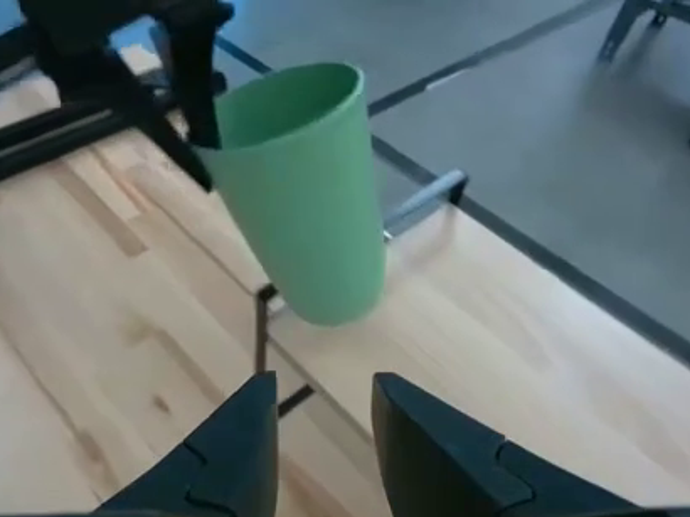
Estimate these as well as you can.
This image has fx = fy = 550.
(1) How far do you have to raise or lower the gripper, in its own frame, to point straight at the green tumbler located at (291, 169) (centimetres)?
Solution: up 2.6
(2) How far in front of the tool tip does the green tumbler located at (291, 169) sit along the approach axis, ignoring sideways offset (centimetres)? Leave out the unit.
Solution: 14.7
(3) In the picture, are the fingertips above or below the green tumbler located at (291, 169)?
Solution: Below.
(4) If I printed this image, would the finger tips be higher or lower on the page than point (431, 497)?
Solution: Higher.
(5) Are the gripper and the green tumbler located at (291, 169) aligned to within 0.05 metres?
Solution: Yep.
